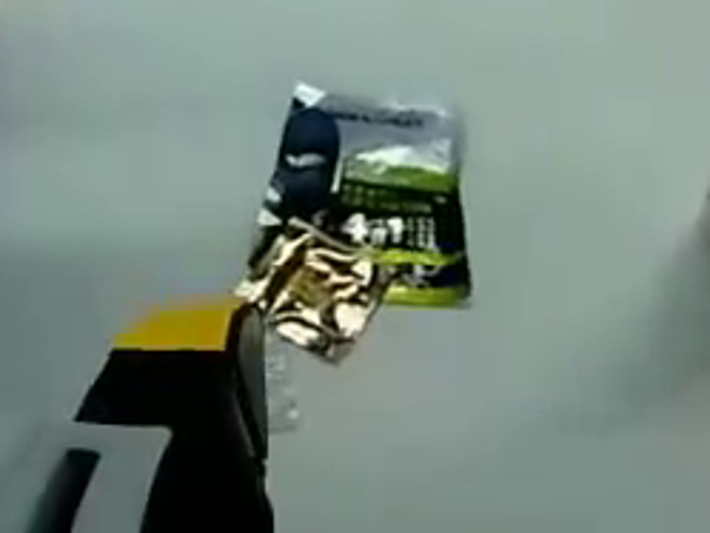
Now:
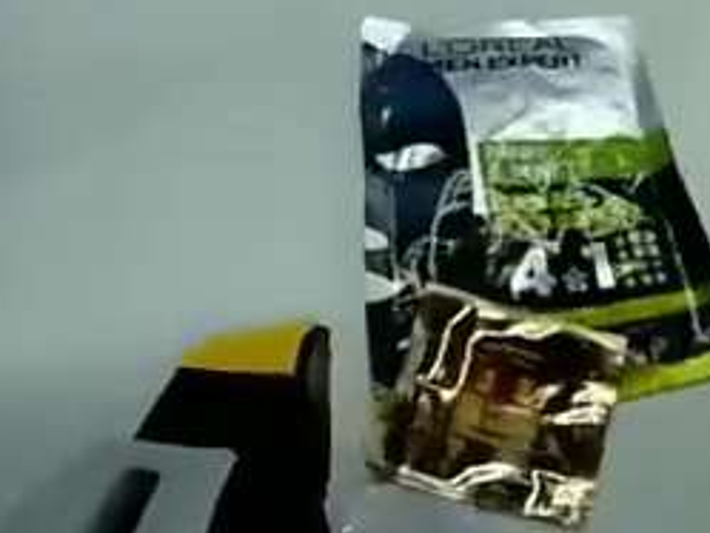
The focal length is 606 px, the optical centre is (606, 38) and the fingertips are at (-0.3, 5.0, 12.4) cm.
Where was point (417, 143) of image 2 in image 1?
[310, 152]
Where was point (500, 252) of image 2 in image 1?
[338, 212]
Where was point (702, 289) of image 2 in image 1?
[450, 255]
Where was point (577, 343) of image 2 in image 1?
[366, 265]
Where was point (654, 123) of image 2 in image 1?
[453, 167]
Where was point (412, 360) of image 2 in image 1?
[270, 253]
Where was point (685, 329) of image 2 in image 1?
[434, 274]
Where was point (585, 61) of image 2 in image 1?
[426, 125]
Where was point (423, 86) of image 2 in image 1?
[323, 125]
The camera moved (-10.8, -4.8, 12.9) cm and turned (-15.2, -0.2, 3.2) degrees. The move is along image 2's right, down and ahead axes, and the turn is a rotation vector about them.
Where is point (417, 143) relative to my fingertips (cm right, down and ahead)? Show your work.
Same point in image 1: (310, 152)
Lens distortion: too large to triangulate
Depth ≈ 20.9 cm
Right of the camera ≈ -6.9 cm
Down from the camera ≈ 3.8 cm
From the fingertips = (right, down, depth) - fingertips = (-6.9, 3.8, 20.9) - (-0.3, 5.0, 12.4) = (-6.6, -1.2, 8.5) cm
Would the fingertips close on that exact spot? no
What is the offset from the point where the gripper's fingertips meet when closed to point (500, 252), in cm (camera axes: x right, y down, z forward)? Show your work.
Same point in image 1: (338, 212)
Lens distortion: too large to triangulate
Depth ≈ 18.8 cm
Right of the camera ≈ -3.5 cm
Down from the camera ≈ 7.0 cm
From the fingertips = (right, down, depth) - fingertips = (-3.5, 7.0, 18.8) - (-0.3, 5.0, 12.4) = (-3.2, 2.0, 6.4) cm
Would the fingertips close on that exact spot? no
